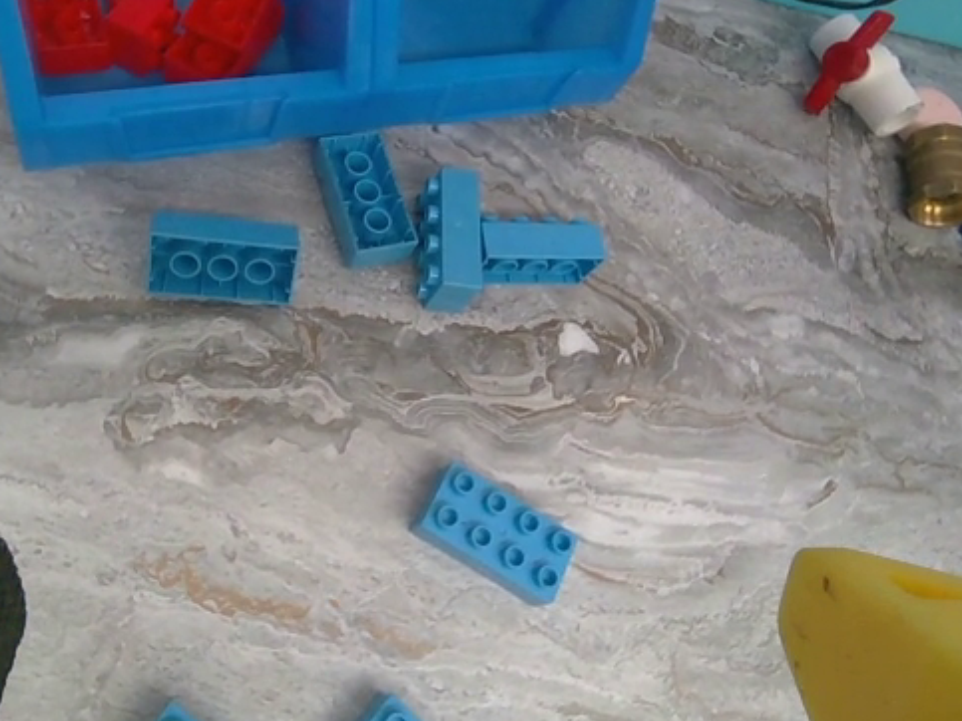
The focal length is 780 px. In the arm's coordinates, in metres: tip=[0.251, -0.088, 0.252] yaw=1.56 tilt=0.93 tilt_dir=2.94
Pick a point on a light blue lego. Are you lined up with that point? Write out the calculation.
Light blue lego: at (365, 206)
Spot straight below the gripper: (245, 657)
Offset right in the image ≈ 0.040 m
Offset up in the image ≈ 0.194 m
Image right, in the arm's axes = (cos(yaw), sin(yaw)) = (cos(1.56), sin(1.56)) = (0.011, 1.000)
Image up, in the arm's axes = (-sin(yaw), cos(yaw)) = (-1.000, 0.011)
Move = offset right * image right + offset up * image up = 0.040 * (0.011, 1.000) + 0.194 * (-1.000, 0.011) = (-0.194, 0.042) m
Target = tip + move = (0.251, -0.088) + (-0.194, 0.042) = (0.057, -0.046) m
Distance to move = sqrt((-0.194)^2 + 0.042^2) = 0.198 m
Lined up (within 0.02 m)? 0.198 >= 0.02, so no
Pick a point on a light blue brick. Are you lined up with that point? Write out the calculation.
Light blue brick: at (449, 261)
Spot straight below the gripper: (245, 657)
Offset right in the image ≈ 0.078 m
Offset up in the image ≈ 0.165 m
Image right, in the arm's axes = (cos(yaw), sin(yaw)) = (cos(1.56), sin(1.56)) = (0.011, 1.000)
Image up, in the arm's axes = (-sin(yaw), cos(yaw)) = (-1.000, 0.011)
Move = offset right * image right + offset up * image up = 0.078 * (0.011, 1.000) + 0.165 * (-1.000, 0.011) = (-0.164, 0.080) m
Target = tip + move = (0.251, -0.088) + (-0.164, 0.080) = (0.087, -0.008) m
Distance to move = sqrt((-0.164)^2 + 0.080^2) = 0.182 m
Lined up (within 0.02 m)? 0.182 >= 0.02, so no
